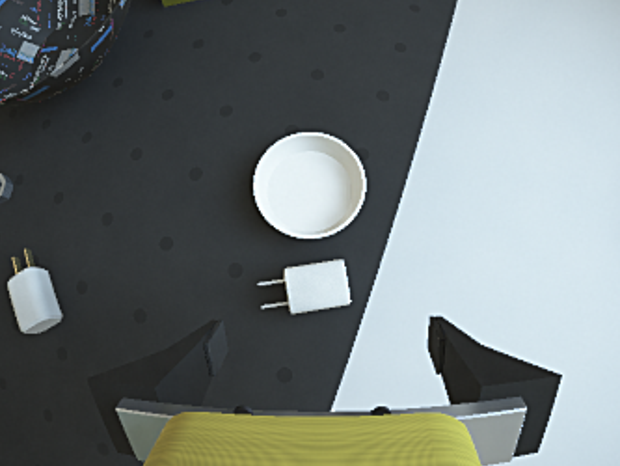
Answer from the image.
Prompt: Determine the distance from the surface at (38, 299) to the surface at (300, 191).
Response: around 18.1 centimeters

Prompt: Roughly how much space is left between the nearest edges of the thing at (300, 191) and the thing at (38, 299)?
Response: around 15.0 centimeters

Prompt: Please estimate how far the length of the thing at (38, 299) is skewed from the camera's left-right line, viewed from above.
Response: around 63 degrees

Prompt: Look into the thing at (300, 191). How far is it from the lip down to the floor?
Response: around 1.4 centimeters

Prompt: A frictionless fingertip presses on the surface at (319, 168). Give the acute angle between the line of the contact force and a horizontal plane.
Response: around 90 degrees

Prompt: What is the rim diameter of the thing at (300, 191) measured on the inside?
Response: around 6.2 centimeters

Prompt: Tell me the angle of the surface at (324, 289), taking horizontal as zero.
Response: around 1 degree

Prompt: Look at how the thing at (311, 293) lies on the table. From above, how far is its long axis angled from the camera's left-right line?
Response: around 9 degrees

